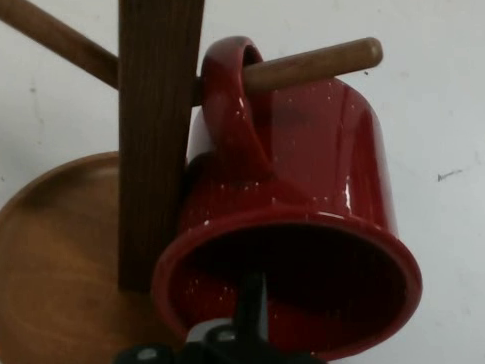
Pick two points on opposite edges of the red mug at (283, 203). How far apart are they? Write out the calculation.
Real size: about 7.9 cm
Edge pixels: (186, 181), (395, 229)
Size in pixels = sqrt((395 - 186)^2 + (229 - 181)^2) = 214 px
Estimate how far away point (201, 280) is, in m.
0.26
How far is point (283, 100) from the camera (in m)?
0.23
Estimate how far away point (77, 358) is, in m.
0.26
